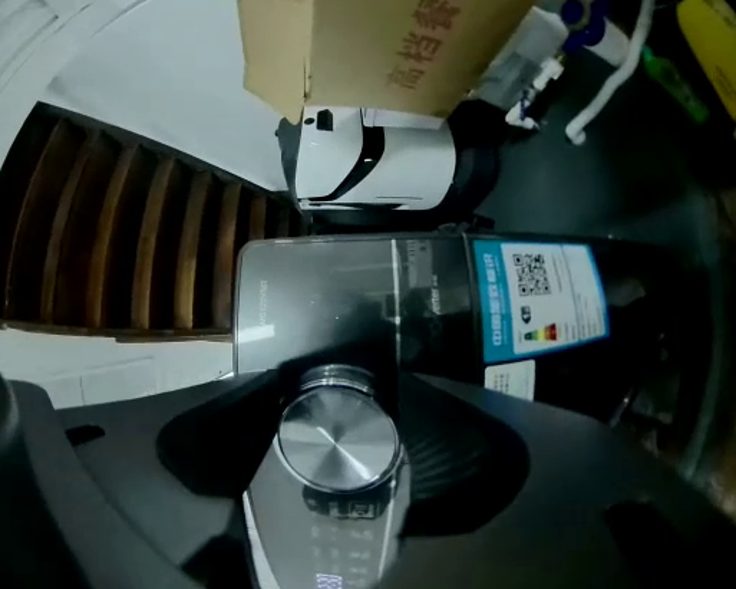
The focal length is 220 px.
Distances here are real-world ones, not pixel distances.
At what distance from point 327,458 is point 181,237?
64.16 inches

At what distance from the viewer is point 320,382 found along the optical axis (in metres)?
0.093

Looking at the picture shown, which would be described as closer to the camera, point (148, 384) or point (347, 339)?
point (347, 339)

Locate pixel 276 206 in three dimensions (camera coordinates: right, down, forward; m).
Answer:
(-0.864, -0.837, 1.821)

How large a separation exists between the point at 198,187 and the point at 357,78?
1438mm

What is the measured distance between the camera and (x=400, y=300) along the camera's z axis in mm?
107

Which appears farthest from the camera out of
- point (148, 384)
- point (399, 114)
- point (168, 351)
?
point (168, 351)

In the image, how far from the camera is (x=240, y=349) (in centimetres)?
10.6

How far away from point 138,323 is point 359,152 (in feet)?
4.908

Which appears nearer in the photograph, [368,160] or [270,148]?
[368,160]

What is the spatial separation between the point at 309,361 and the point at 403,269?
0.229 feet

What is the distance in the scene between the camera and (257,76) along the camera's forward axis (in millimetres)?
347

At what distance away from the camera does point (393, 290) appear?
0.353ft

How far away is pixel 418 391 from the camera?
0.085m

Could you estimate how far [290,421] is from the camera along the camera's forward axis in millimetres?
88

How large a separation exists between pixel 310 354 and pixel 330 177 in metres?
0.985

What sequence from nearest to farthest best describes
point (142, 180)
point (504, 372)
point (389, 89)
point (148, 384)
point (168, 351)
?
point (504, 372), point (389, 89), point (142, 180), point (148, 384), point (168, 351)

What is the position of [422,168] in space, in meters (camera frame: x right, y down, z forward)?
(0.258, -0.552, 0.869)

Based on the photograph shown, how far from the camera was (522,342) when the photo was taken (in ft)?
0.340

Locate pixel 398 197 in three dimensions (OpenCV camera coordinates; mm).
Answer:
(161, -483, 1025)

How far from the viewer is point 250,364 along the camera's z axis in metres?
0.105

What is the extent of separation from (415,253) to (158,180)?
5.561ft

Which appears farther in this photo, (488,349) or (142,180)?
(142,180)
